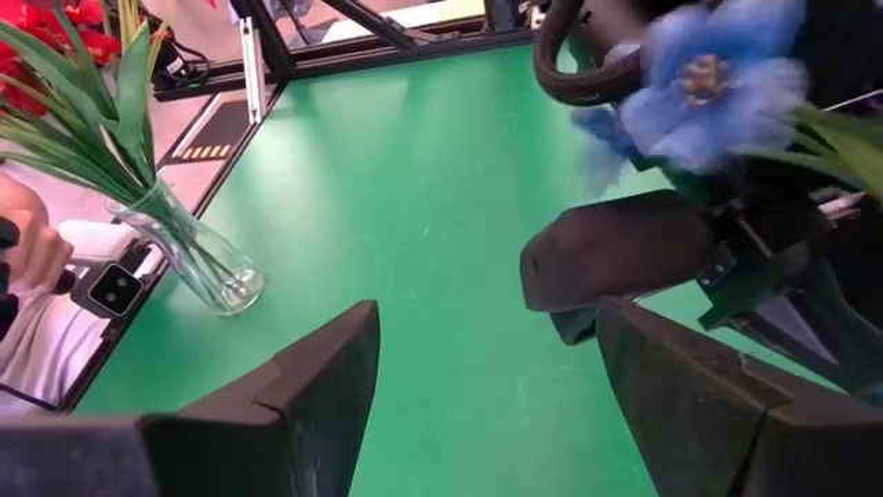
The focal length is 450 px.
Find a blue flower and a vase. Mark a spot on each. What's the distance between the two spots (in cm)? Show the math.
Blue flower: pixel (725, 89), depth ≈ 11.5 cm
Vase: pixel (215, 269), depth ≈ 42.0 cm
Difference in the image plane ≈ 29.0 cm
Depth difference = 42.0 − 11.5 = 30.5 cm
Distance = √(difference in the image plane² + depth difference²) = √(29.0² + 30.5²) = 42.1 cm
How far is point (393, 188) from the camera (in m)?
0.50
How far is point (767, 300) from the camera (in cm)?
12.9
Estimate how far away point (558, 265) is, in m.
0.13
